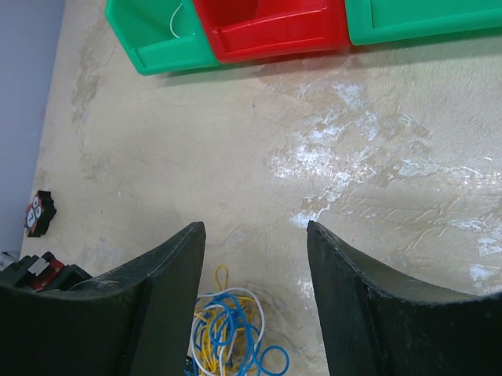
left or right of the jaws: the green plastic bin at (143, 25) Left.
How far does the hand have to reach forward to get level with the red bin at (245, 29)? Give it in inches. Around 6.6 in.
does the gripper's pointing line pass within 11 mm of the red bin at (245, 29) No.
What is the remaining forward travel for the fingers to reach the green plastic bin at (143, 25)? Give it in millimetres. Around 265 mm.
